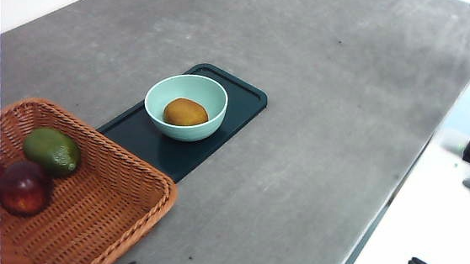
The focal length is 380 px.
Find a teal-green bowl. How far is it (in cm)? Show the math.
Location: (200, 89)
Edge pixels: (146, 108), (226, 108)
Size in the image = 226 - 146 = 80 px
Actual size ≈ 11.7 cm
Distance from the camera = focal length · actual size / size in the image = 380 · 11.7 / 80 = 55.6 cm
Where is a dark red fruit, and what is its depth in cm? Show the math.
Location: (25, 182)
Edge pixels: (26, 161), (26, 215)
Size in the image = 215 - 161 = 54 px
Actual size ≈ 6.6 cm
Distance from the camera = focal length · actual size / size in the image = 380 · 6.6 / 54 = 46.4 cm
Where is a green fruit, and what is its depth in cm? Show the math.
Location: (49, 148)
Edge pixels: (29, 134), (76, 167)
Size in the image = √((76 - 29)² + (167 - 134)²) = 57 px
Actual size ≈ 7.4 cm
Distance from the camera = focal length · actual size / size in the image = 380 · 7.4 / 57 = 49.3 cm
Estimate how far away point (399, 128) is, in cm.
64.1
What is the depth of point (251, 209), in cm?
52.2
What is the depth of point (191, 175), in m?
0.56
